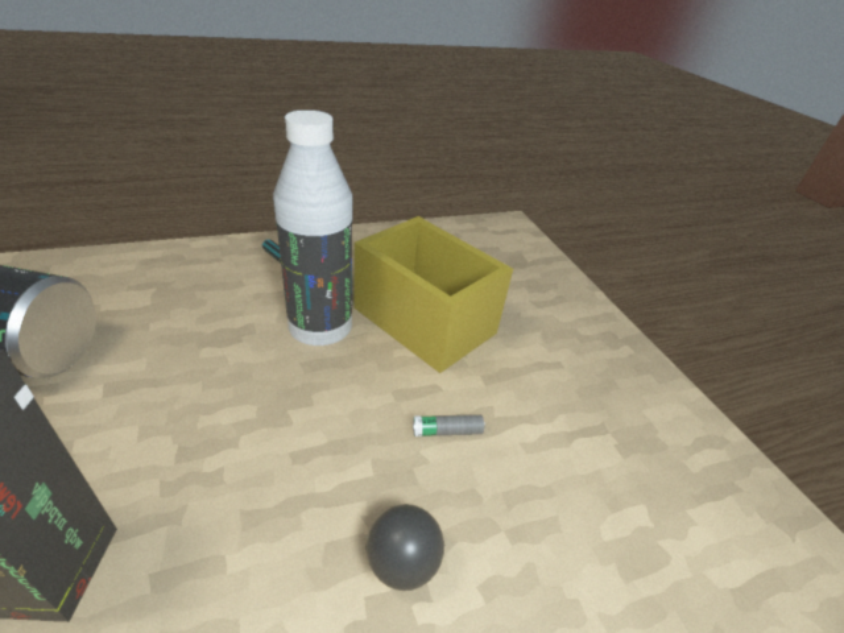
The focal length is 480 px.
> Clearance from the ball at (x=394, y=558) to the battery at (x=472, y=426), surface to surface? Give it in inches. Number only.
2.5
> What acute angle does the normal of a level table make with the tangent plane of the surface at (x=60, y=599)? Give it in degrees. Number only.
0
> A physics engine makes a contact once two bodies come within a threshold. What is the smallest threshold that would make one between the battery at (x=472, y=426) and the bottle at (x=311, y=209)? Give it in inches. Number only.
4.2
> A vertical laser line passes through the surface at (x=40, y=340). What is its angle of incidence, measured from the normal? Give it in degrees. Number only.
90
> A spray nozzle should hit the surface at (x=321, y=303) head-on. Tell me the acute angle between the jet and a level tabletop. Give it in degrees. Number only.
0
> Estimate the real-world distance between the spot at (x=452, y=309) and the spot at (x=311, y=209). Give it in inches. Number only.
4.8
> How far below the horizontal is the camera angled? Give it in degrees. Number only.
39
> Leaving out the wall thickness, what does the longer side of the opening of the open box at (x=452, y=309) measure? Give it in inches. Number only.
3.7
